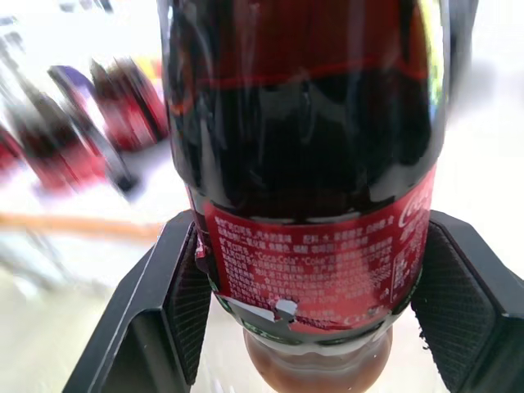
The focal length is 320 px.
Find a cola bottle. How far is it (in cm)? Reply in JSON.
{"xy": [284, 262], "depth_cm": 5.5}
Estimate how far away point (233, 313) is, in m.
0.067
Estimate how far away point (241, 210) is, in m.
0.054
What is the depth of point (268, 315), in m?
0.062
